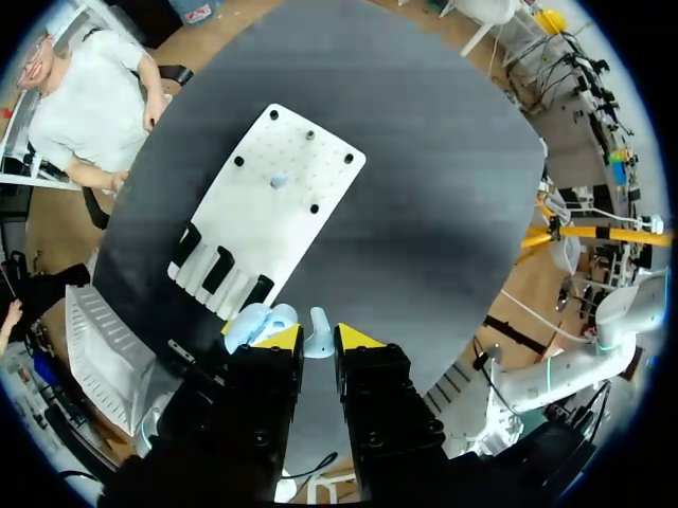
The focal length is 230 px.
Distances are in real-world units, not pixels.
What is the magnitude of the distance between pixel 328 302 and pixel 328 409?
205 millimetres

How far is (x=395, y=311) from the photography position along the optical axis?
0.306 meters

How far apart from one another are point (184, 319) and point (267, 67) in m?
0.425

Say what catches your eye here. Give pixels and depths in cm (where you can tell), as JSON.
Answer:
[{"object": "small white earbud", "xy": [319, 329]}, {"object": "black stands", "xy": [217, 270], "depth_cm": 25.9}]

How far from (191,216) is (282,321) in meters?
0.232

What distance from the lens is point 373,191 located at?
29.2 centimetres

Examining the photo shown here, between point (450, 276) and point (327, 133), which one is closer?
point (327, 133)

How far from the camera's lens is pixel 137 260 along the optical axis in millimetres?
278

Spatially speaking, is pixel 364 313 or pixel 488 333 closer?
pixel 364 313

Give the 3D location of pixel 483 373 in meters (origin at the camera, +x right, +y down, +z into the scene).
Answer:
(0.378, 0.305, 0.378)

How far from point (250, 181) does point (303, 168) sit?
0.235ft

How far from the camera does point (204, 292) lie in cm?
28.0

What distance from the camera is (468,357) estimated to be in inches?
44.86

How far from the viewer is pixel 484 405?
1.010 ft

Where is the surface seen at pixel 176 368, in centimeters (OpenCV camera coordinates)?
(-27.3, 22.2, 29.4)

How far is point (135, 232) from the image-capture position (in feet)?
0.899

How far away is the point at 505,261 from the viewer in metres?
0.316
